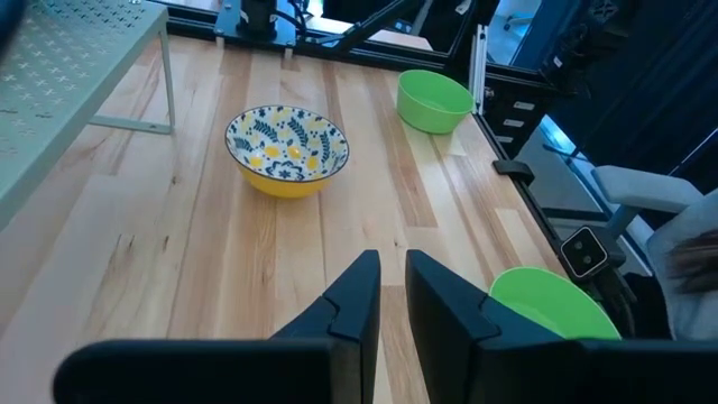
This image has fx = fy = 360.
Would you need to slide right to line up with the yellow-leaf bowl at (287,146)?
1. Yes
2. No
2.
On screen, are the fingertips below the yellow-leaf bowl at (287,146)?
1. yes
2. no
1.
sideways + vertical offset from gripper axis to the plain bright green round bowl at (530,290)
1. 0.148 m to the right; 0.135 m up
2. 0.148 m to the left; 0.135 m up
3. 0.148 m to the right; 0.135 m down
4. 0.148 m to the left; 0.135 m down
3.
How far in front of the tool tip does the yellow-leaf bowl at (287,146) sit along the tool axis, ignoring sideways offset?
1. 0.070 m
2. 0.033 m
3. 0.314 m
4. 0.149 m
3.
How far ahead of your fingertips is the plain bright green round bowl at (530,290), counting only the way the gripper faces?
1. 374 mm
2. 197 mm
2.
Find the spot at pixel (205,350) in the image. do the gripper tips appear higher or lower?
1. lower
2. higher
2.
